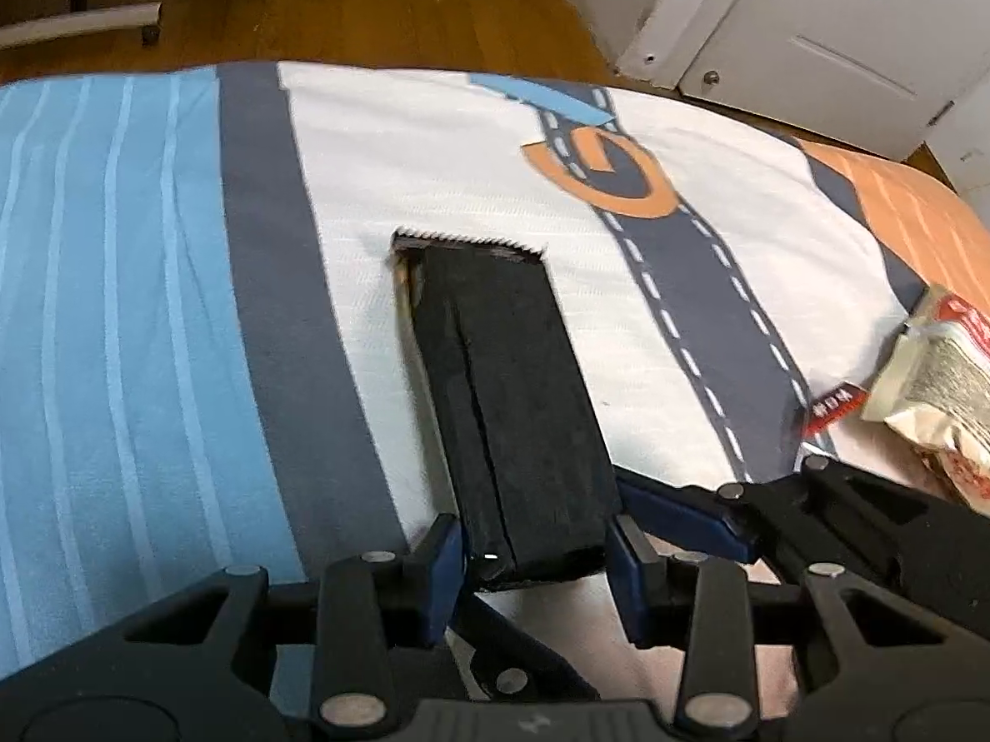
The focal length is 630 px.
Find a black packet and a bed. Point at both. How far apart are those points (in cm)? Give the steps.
Black packet: pixel (512, 405), depth ~ 15.9 cm
Bed: pixel (107, 288), depth ~ 17.3 cm
Difference in the image plane ~ 14.2 cm
Depth difference = 17.3 - 15.9 = 1.4 cm
Straight-line distance = sqrt(difference in the image plane**2 + depth difference**2) = sqrt(14.2**2 + 1.4**2) = 14.3 cm
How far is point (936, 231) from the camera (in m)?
0.375
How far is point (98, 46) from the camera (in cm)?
70.9
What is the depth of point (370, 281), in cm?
20.4
